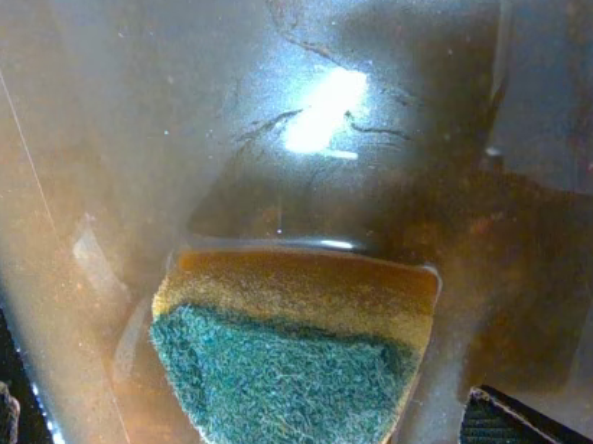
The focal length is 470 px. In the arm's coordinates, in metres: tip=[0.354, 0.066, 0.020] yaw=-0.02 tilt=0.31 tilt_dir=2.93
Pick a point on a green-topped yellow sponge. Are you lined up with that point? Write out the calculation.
Green-topped yellow sponge: at (282, 369)
Spot straight below the gripper: (234, 408)
Offset right in the picture ~ 0.011 m
Offset up in the picture ~ 0.014 m
Picture right, in the arm's axes = (cos(yaw), sin(yaw)) = (cos(-0.02), sin(-0.02)) = (1.000, -0.020)
Picture up, in the arm's axes = (-sin(yaw), cos(yaw)) = (0.020, 1.000)
Move = offset right * picture right + offset up * picture up = 0.011 * (1.000, -0.020) + 0.014 * (0.020, 1.000) = (0.011, 0.014) m
New position = tip + move = (0.354, 0.066) + (0.011, 0.014) = (0.365, 0.080) m
Length of the move = sqrt(0.011**2 + 0.014**2) = 0.018 m
Lined up (within 0.02 m)? 0.018 < 0.02, so yes
